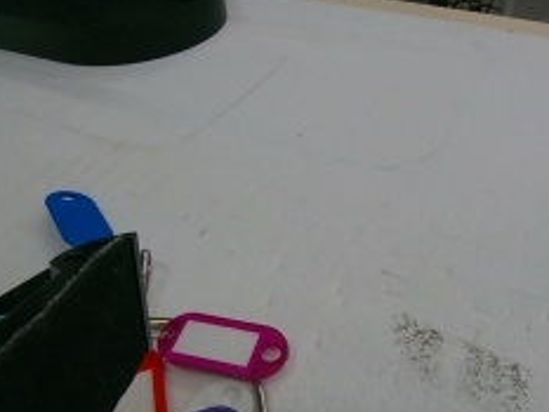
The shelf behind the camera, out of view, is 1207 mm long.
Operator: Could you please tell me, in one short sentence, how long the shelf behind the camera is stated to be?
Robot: The shelf behind the camera is 1207 mm long.
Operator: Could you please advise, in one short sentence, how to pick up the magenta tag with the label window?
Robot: Grip it gently by its outer edges, and watch that its metal ring doesn't snag.
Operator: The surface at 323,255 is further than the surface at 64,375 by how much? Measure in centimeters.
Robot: 14.9 cm
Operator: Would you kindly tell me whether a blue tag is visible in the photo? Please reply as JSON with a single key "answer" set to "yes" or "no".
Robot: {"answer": "yes"}
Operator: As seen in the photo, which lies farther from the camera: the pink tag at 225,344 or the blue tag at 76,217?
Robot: The blue tag
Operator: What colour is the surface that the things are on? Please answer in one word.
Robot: White
